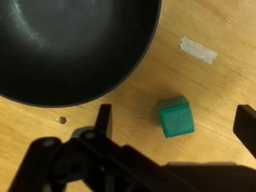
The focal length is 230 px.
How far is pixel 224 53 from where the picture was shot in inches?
9.37

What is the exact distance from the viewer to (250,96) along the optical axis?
25.2cm

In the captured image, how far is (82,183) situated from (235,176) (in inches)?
9.52

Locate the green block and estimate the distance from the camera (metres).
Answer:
[177, 119], 0.230 metres

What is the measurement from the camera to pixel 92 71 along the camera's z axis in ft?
0.751

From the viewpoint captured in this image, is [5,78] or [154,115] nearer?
[5,78]

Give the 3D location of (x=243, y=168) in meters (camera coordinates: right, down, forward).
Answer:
(0.048, 0.030, 0.093)

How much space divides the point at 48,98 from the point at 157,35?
0.124 meters

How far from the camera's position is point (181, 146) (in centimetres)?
27.4

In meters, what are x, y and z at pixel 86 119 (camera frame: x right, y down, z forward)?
(-0.048, 0.027, 0.267)

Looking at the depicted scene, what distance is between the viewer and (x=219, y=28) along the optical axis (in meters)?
0.230

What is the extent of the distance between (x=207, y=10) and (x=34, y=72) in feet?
0.595

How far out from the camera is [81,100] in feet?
0.647

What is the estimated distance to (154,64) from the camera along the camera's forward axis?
0.244 meters

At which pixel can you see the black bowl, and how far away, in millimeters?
(108,73), 212 millimeters

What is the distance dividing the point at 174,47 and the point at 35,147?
178 mm

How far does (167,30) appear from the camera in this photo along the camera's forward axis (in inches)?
9.16

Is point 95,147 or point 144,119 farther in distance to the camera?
point 144,119

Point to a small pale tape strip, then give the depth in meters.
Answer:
(198, 50), 0.238 meters

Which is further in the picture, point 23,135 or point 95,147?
point 23,135
